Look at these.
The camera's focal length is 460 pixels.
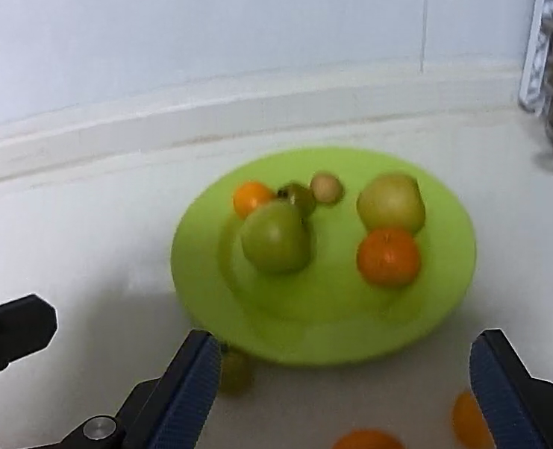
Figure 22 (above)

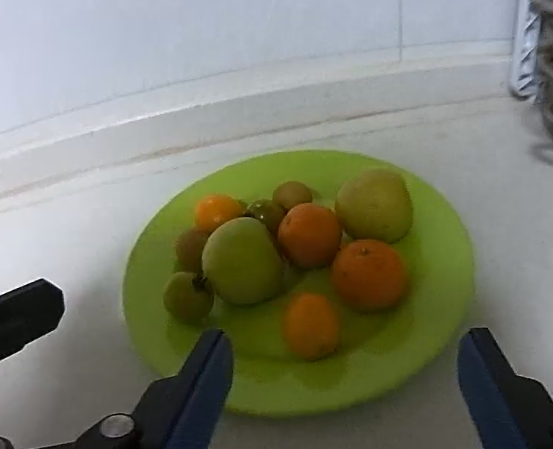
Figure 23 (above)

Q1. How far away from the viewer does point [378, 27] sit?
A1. About 40.1 centimetres from the camera.

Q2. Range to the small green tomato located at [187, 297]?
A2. I'd say 25.8 centimetres.

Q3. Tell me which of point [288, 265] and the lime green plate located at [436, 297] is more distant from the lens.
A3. That would be point [288, 265].

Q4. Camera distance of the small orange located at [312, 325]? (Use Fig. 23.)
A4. The small orange located at [312, 325] sits about 23.2 centimetres away.

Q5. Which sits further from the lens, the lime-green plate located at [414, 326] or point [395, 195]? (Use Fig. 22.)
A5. I'd go with point [395, 195].

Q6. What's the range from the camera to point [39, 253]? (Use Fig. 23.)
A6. 35.7 centimetres from the camera.

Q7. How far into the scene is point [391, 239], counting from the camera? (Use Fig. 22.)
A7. The depth is 29.3 centimetres.

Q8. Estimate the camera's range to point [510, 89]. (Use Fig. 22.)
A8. I'd say 46.9 centimetres.

